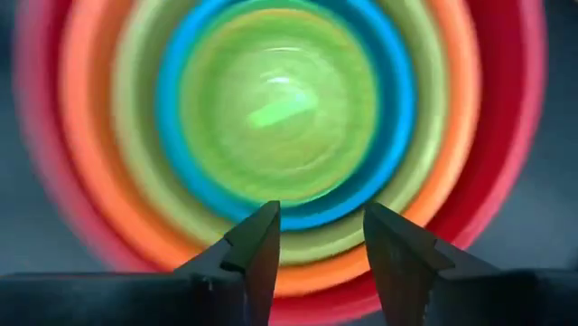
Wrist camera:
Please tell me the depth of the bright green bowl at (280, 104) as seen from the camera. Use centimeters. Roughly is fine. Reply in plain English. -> Close to 20 cm.
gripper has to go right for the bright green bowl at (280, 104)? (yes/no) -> No
